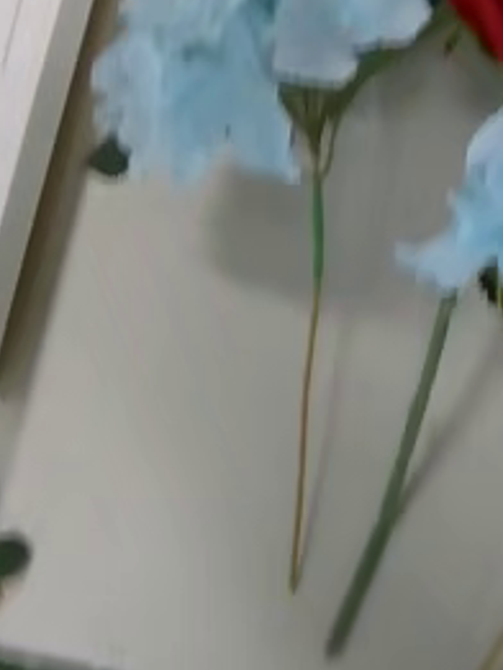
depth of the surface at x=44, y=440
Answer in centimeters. 63
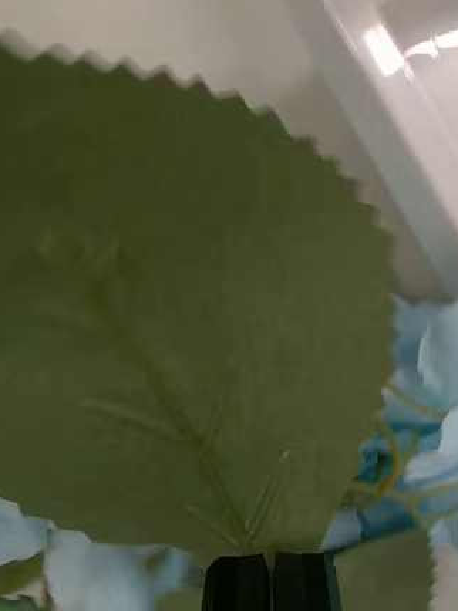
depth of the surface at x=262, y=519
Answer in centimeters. 11
